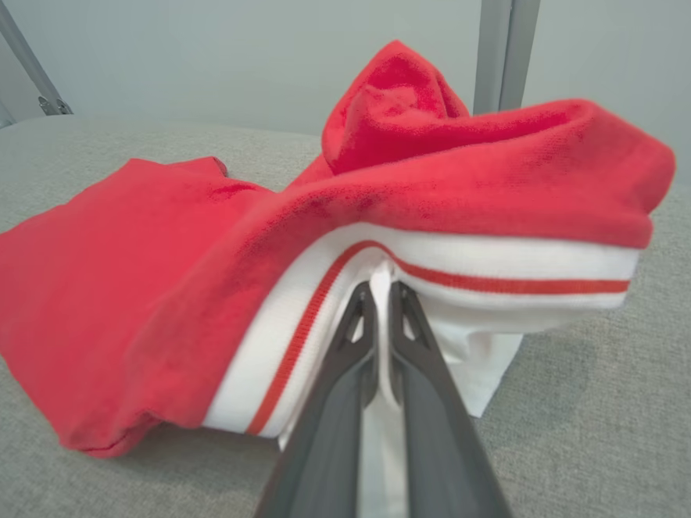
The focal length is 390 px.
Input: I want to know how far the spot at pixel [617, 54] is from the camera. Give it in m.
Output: It's 0.438 meters away.
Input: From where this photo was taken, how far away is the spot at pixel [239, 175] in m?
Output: Its depth is about 0.299 meters.
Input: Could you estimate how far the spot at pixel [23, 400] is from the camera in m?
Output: Roughly 0.180 meters from the viewpoint.
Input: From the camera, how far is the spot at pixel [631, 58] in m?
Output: About 0.434 meters from the camera.
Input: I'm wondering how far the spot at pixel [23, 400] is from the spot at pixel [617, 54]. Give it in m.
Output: Straight line: 0.626 meters.
